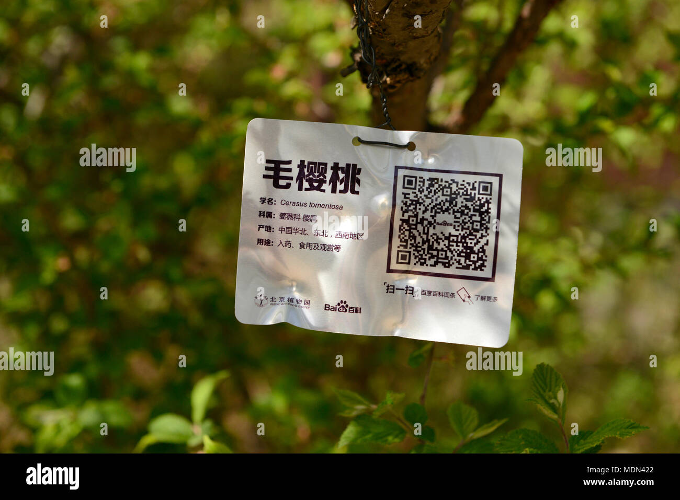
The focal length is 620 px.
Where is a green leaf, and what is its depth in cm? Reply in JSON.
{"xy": [608, 432], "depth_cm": 26.1}
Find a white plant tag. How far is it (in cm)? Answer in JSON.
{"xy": [378, 232], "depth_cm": 28.3}
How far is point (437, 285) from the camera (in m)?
0.283
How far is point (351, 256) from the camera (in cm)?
28.3
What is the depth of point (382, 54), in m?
0.279
